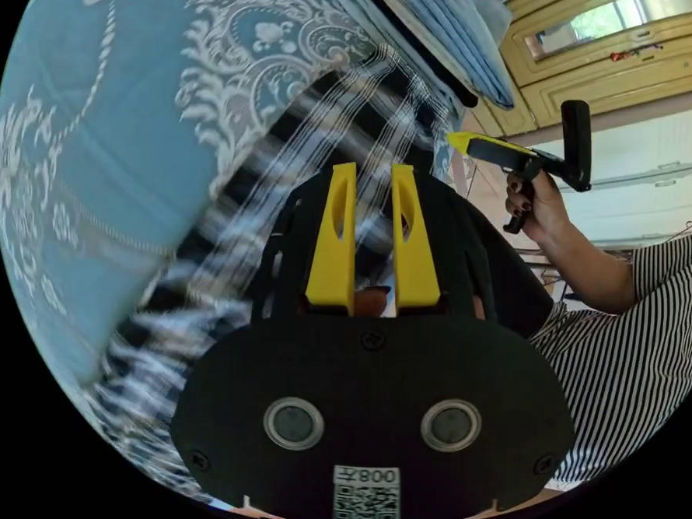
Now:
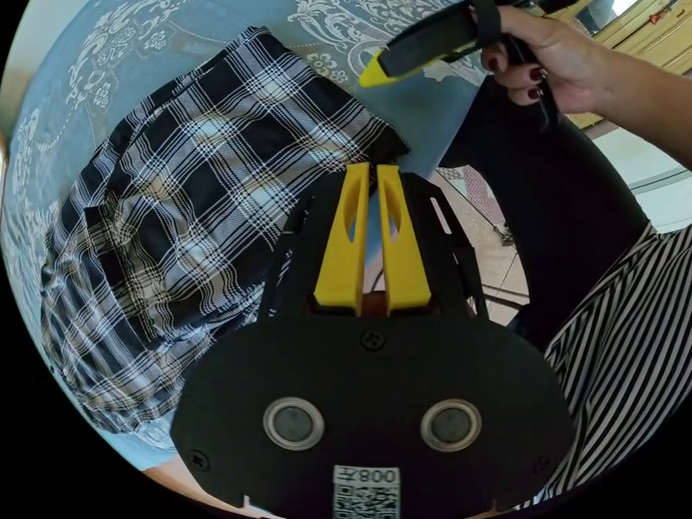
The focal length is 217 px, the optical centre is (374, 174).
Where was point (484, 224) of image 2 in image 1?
hidden
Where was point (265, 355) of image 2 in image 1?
on the gripper
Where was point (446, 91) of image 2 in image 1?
hidden
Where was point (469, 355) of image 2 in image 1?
on the gripper
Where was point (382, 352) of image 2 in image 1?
on the gripper
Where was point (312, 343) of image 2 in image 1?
on the gripper
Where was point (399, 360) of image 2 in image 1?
on the gripper
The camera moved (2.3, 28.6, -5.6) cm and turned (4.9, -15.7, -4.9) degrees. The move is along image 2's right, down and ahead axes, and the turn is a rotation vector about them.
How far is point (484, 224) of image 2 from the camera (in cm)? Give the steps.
Match in image 1: hidden, so can't triangulate
Depth: about 118.3 cm
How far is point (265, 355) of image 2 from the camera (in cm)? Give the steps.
Match in image 1: it moves with the camera, so can't triangulate
Depth: about 4.1 cm
